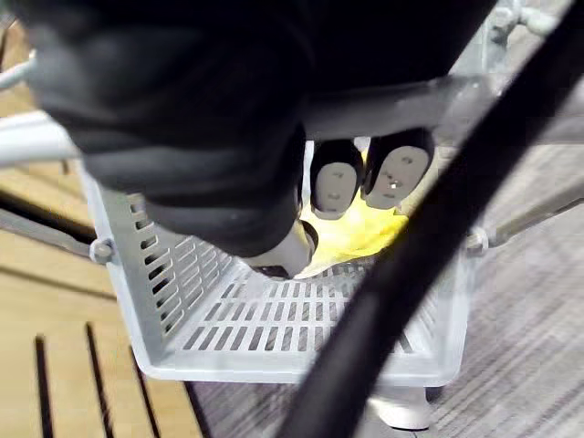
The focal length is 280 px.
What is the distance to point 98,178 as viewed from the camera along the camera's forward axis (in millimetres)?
61

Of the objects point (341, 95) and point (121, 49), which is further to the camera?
point (341, 95)

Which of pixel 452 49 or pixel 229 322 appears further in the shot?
pixel 229 322

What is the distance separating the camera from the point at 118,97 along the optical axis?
4.5cm

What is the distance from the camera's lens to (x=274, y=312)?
30.8 centimetres

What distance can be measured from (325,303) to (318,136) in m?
0.257

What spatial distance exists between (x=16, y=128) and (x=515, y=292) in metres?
0.743

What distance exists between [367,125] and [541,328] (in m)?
0.668

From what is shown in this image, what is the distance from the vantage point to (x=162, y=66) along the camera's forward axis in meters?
0.042

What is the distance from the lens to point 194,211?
6.8cm

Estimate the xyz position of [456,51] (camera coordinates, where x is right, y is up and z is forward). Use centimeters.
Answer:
(4.3, 4.4, 6.8)

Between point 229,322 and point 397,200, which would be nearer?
point 397,200

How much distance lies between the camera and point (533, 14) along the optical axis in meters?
0.158

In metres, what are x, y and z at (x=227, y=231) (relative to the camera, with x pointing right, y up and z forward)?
(-0.015, 0.000, 0.072)

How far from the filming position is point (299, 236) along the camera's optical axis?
0.322 ft

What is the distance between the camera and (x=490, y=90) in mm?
73

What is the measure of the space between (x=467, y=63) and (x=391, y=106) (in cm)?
11.7

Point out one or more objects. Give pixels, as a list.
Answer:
- cabbage [351, 234]
